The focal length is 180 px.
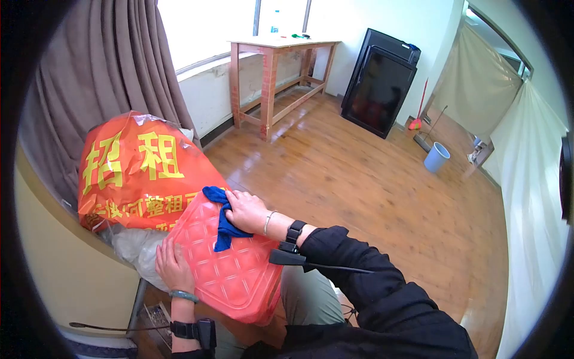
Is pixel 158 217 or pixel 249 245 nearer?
pixel 249 245

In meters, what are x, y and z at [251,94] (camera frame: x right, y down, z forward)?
(-0.330, -0.659, 1.319)

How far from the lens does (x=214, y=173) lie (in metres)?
0.760

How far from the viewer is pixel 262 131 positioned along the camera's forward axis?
124.2cm

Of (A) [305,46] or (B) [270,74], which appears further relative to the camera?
(A) [305,46]

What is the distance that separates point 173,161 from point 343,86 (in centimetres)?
180.1

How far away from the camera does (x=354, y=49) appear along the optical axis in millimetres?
1401

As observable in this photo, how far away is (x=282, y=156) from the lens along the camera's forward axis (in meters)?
1.256

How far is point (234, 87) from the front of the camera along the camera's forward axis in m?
1.068

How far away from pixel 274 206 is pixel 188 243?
2.184ft

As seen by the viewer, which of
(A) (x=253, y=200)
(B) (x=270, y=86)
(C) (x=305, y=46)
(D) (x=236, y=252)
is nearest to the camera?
(D) (x=236, y=252)

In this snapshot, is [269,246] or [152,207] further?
[152,207]

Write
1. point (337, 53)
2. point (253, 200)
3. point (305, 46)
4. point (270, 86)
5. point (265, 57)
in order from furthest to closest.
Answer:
point (337, 53), point (305, 46), point (270, 86), point (265, 57), point (253, 200)

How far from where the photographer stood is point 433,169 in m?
1.342

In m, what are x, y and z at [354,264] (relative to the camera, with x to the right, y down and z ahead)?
(0.105, 0.149, 0.279)

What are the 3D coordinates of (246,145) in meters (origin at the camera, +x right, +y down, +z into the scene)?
(-0.335, -0.232, 1.270)

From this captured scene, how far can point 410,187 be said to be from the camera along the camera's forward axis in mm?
1245

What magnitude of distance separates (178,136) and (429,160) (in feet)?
5.893

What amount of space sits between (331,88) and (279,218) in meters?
1.854

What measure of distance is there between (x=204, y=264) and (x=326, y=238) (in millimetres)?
275

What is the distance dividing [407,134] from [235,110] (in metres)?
1.723

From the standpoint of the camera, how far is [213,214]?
42.6cm

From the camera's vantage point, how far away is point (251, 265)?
1.208 feet
